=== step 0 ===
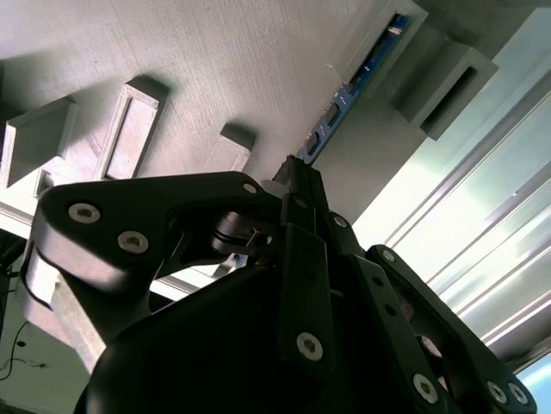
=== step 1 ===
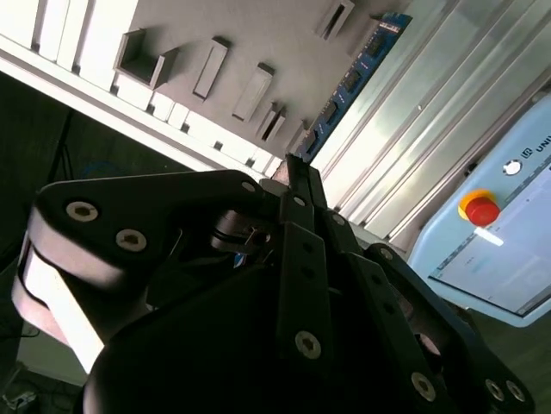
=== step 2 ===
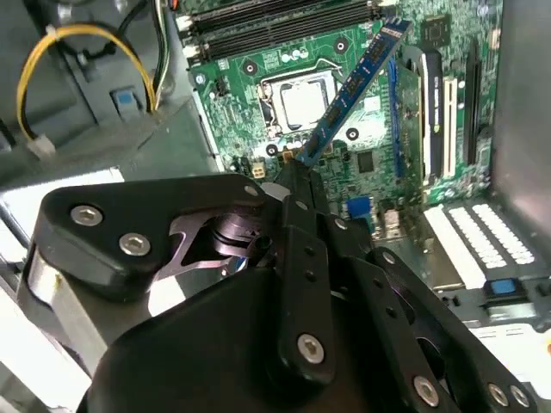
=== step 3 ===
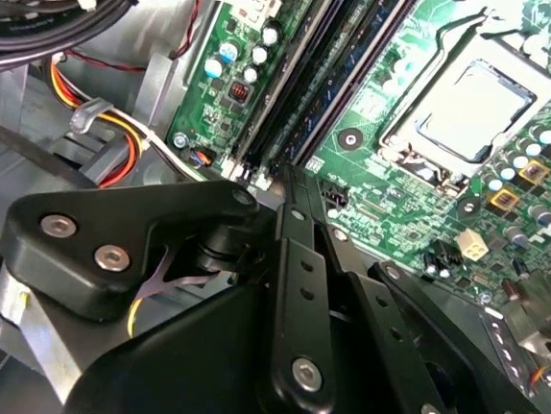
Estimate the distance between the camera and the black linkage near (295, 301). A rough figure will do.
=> About 8 cm.
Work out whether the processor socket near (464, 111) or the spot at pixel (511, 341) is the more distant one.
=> The spot at pixel (511, 341).
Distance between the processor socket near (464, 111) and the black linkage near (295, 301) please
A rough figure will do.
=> About 14 cm.
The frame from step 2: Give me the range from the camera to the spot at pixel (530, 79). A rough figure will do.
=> About 23 cm.
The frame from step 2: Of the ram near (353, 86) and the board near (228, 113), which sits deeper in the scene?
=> The board.
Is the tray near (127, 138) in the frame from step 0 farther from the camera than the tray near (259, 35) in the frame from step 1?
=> No.
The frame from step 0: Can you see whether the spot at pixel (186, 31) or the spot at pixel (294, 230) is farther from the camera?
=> The spot at pixel (186, 31).
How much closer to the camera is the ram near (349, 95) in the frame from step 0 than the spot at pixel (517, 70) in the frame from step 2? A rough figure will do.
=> 11 cm.
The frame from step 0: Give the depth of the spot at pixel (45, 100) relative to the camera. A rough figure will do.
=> About 17 cm.
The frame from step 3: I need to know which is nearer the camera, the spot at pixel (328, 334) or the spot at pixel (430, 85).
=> The spot at pixel (328, 334).
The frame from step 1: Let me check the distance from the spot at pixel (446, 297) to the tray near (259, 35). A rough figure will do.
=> About 38 cm.
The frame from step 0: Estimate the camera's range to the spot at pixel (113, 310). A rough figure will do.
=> About 7 cm.
